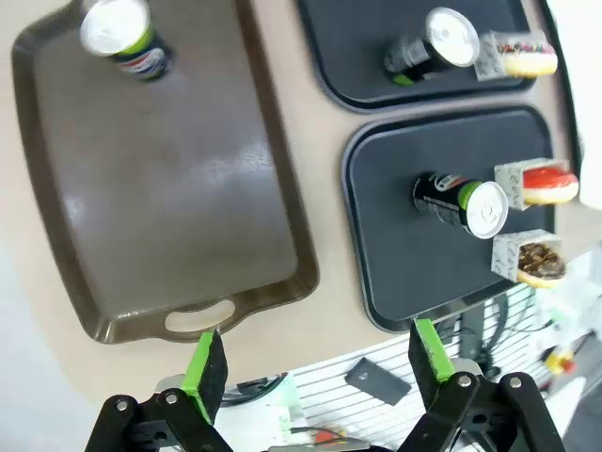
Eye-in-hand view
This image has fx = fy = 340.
[request] the depth at pixel column 470, row 163?
[reply] About 0.395 m.
[request] Find the distance between pixel column 31, row 96 and the camera.
[reply] 0.277 m, roughly.
[request] Let me know the depth of pixel column 123, row 224.
[reply] Close to 0.338 m.
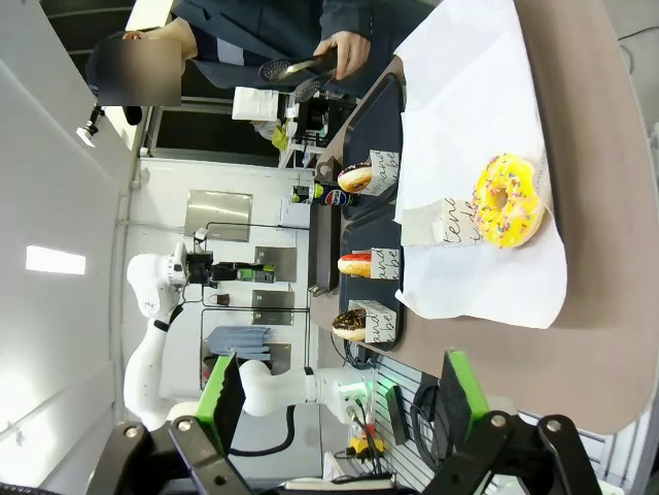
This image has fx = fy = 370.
[request] the depth at pixel column 72, row 131?
[reply] About 2.461 m.
[request] Find the distance between pixel column 150, row 202 and the camera.
[reply] 3.720 m, roughly.
[request] Let me know the depth of pixel column 169, row 117.
[reply] Close to 3.868 m.
